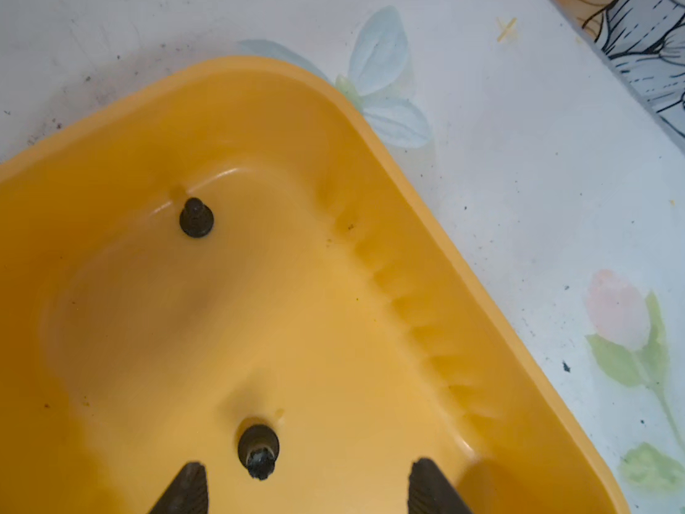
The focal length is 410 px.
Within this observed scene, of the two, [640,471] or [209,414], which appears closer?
[209,414]

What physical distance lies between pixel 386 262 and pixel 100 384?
0.134 m

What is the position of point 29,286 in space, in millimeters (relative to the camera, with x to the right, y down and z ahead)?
(-132, 12, 166)

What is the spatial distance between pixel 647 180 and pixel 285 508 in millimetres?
284

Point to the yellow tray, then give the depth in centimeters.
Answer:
(373, 163), 16.4 centimeters

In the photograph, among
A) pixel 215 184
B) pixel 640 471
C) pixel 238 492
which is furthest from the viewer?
pixel 640 471

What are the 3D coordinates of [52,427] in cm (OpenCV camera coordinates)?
(-11.2, 6.1, 15.4)

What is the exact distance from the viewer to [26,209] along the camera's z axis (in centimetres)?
13.9

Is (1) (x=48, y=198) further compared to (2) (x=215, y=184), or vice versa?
(2) (x=215, y=184)

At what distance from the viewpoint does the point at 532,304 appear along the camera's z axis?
0.242 m

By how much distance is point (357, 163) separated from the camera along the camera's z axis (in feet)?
0.559

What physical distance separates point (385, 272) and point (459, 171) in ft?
0.282

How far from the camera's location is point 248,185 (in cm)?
20.7

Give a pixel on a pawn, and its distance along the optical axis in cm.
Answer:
(197, 219), 18.9 cm

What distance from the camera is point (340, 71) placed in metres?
0.240

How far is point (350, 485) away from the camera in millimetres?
193

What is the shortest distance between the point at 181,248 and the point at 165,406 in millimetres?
67

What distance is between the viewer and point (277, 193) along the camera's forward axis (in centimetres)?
21.0

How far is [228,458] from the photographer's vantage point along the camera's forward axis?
18.0 centimetres
